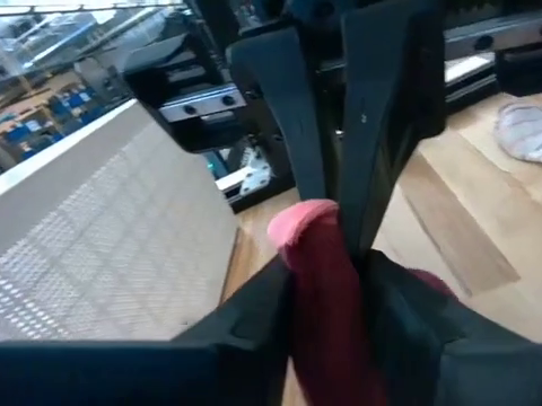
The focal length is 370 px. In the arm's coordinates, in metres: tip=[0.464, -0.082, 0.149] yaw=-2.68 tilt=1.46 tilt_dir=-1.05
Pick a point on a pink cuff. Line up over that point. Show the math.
Pink cuff: at (302, 220)
Spot straight below the gripper: below the image
Gap right in the image ≈ 0.002 m
Gap up in the image ≈ -0.009 m (measured in the arm's xy plane; from this camera angle, the point appears above the landing spot)
Image right, in the arm's axes = (cos(yaw), sin(yaw)) = (cos(-2.68), sin(-2.68)) = (-0.895, -0.445)
Image up, in the arm's axes = (-sin(yaw), cos(yaw)) = (0.445, -0.895)
Move = gap right × image right + gap up × image up = 0.002 × (-0.895, -0.445) + (-0.009) × (0.445, -0.895) = (-0.006, 0.007) m
Target = tip + move = (0.464, -0.082) + (-0.006, 0.007) = (0.458, -0.075) m
Distance to move = √((-0.006)² + 0.007²) = 0.009 m
Lined up already (within 0.02 m)? 0.009 < 0.02, so yes
